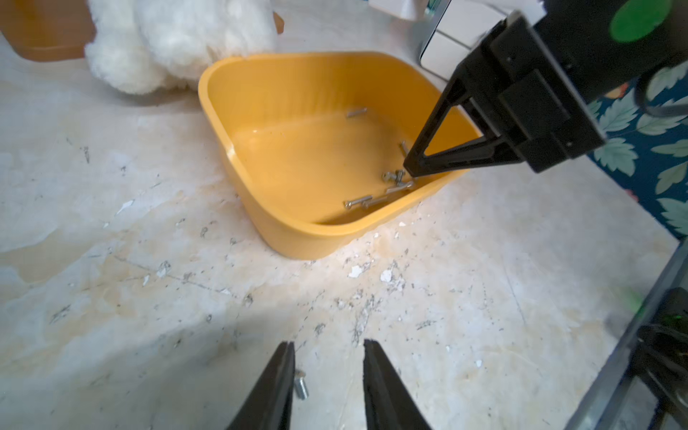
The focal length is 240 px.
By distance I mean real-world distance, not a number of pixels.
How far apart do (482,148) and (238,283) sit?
18.2cm

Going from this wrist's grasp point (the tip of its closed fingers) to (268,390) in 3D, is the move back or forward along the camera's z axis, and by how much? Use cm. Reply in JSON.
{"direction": "back", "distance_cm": 2.8}

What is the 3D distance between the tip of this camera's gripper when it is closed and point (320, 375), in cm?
7.6

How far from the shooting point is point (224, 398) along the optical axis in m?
0.136

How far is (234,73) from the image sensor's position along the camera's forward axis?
0.189 metres

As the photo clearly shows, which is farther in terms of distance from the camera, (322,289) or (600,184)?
(600,184)

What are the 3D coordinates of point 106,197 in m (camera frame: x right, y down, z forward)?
(-0.163, -0.012, 0.172)

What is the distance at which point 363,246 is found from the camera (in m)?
0.214

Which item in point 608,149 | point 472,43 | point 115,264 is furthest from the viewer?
point 608,149

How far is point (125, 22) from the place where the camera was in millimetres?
176

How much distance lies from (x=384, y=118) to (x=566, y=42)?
21.5 cm

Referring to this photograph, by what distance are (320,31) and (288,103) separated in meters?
0.251

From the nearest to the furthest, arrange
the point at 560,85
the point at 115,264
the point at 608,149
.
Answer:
the point at 560,85 < the point at 115,264 < the point at 608,149

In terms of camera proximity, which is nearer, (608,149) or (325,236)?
(325,236)

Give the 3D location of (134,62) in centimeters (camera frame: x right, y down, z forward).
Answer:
(-14.4, -10.4, 17.4)

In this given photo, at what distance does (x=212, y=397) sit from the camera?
0.135 m

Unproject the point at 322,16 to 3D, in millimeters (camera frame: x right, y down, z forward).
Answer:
(-20, -343, 443)

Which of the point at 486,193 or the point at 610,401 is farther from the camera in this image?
the point at 486,193

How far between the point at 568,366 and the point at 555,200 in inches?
9.18

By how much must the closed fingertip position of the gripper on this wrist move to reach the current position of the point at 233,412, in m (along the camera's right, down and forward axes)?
(-0.056, 0.053, 0.038)

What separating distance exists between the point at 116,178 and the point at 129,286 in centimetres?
8.2

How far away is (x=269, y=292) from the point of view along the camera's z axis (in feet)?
0.562

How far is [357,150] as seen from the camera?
0.887 ft

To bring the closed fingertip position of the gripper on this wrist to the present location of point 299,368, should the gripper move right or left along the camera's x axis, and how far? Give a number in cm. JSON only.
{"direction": "left", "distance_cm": 2.2}

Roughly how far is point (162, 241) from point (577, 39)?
9.77 inches

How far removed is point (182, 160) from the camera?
20.4cm

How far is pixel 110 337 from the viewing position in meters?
0.135
